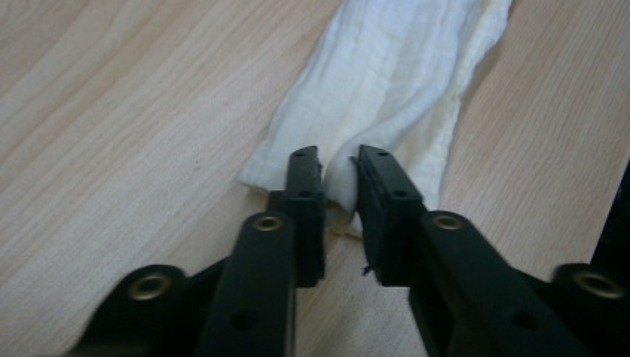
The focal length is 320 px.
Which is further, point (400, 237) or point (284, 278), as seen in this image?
point (400, 237)

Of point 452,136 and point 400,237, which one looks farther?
point 452,136

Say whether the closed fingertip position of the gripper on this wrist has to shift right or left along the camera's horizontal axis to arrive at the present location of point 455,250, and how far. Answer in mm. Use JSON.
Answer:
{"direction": "right", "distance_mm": 18}

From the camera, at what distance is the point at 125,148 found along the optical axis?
0.13 meters

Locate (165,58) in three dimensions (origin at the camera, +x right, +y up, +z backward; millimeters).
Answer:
(-69, 56, -149)

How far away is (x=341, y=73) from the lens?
0.14 metres

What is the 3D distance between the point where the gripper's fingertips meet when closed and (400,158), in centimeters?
3.2

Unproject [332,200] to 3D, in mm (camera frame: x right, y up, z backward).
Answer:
(6, -7, -110)

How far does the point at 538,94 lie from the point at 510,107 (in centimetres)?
1.9

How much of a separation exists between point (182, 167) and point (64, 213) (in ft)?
0.15

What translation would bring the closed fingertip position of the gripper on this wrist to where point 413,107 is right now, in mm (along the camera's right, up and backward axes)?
(32, 32, -24)

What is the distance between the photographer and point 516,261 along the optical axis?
128 mm

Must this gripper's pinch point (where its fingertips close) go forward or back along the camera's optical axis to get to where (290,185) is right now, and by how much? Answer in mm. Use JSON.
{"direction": "back", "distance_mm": 25}

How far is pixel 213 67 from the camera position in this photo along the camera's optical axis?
149mm

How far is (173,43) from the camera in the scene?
15.2 centimetres

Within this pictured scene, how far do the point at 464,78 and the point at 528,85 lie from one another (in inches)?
1.52

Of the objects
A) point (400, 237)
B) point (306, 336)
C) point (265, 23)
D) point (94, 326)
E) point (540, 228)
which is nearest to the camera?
point (94, 326)

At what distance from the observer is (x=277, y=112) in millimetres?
140

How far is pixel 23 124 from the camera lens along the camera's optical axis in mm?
132

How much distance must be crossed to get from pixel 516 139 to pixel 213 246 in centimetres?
14.1

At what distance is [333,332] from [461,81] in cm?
12.2

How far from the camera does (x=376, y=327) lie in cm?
11.5

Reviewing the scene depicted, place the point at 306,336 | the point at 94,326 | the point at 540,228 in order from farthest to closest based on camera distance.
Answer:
the point at 540,228
the point at 306,336
the point at 94,326

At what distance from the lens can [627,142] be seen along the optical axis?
0.501 feet

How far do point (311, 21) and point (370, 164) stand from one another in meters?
0.10

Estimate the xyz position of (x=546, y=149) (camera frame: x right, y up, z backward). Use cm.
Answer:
(10.7, 1.3, -14.8)

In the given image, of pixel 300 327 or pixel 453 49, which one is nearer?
pixel 300 327
